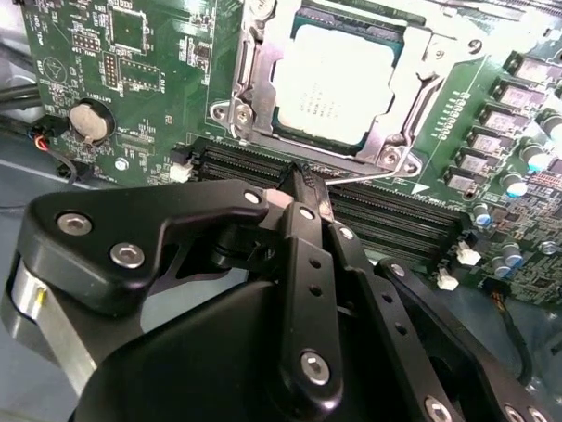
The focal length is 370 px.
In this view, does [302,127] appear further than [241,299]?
Yes

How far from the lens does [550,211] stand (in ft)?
0.578

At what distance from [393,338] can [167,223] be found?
5.9 cm

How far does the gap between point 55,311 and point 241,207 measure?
0.055m

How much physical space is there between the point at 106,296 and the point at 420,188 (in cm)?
15.5

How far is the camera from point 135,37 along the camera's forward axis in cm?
16.2

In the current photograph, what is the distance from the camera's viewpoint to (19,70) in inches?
7.94

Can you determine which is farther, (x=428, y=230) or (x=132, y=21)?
(x=428, y=230)

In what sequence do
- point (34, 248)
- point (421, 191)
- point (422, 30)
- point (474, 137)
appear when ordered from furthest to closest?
1. point (421, 191)
2. point (474, 137)
3. point (422, 30)
4. point (34, 248)

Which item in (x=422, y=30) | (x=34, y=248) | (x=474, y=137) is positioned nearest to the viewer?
(x=34, y=248)

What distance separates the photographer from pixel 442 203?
0.607 ft

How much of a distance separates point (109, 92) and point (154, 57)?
33 mm

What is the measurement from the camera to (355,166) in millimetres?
179

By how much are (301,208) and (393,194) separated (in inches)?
3.06

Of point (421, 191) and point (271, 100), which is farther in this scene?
point (421, 191)

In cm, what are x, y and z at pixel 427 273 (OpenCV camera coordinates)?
(8.3, 3.5, 20.8)

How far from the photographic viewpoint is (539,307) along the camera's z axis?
0.706 ft

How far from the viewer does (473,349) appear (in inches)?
3.86

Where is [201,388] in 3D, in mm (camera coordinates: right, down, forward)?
(-13, 30, 61)

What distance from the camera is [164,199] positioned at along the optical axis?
0.095m

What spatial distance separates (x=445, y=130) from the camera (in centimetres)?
16.2

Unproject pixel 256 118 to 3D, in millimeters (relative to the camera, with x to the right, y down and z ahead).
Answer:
(-11, -42, 167)
